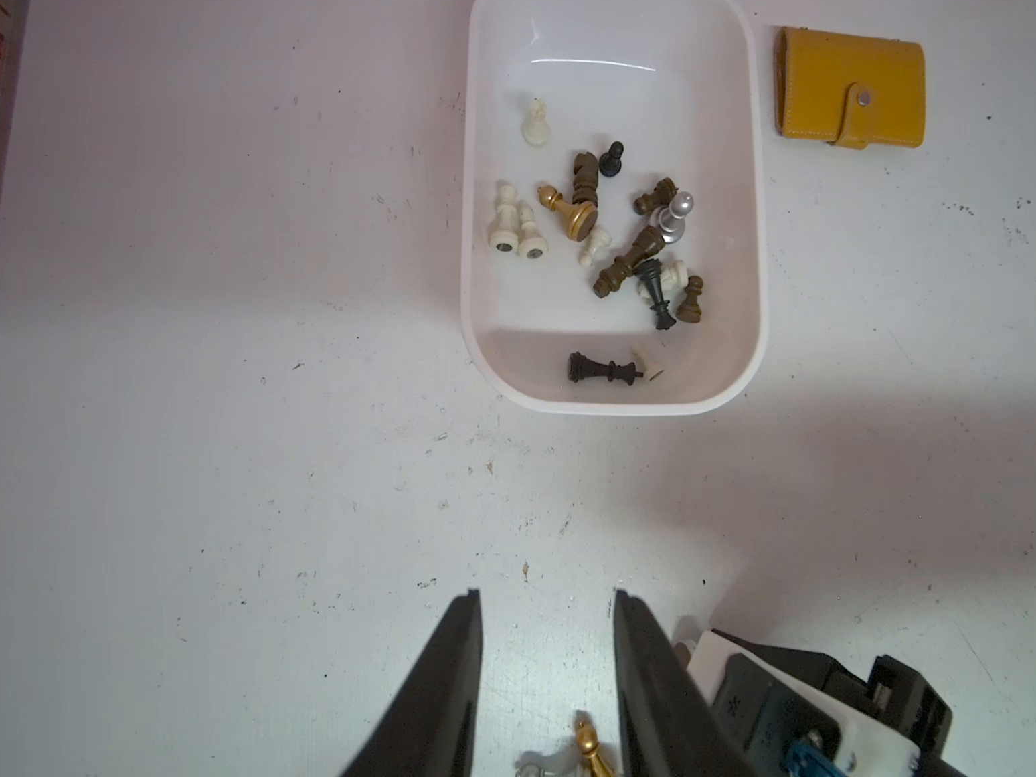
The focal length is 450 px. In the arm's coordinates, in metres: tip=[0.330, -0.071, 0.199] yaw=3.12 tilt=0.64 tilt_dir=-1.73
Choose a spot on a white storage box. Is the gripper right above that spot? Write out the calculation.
White storage box: at (752, 182)
Spot straight below the gripper: (513, 507)
Offset right in the picture ≈ 0.133 m
Offset up in the picture ≈ 0.174 m
Picture right, in the arm's axes = (cos(yaw), sin(yaw)) = (cos(3.12), sin(3.12)) = (-1.000, 0.022)
Picture up, in the arm's axes = (-sin(yaw), cos(yaw)) = (-0.022, -1.000)
Move = offset right × picture right + offset up × picture up = 0.133 × (-1.000, 0.022) + 0.174 × (-0.022, -1.000) = (-0.137, -0.171) m
Target = tip + move = (0.330, -0.071) + (-0.137, -0.171) = (0.193, -0.242) m
Length of the move = √((-0.137)² + (-0.171)²) = 0.219 m
Lined up (within 0.02 m)? 0.219 ≥ 0.02, so no
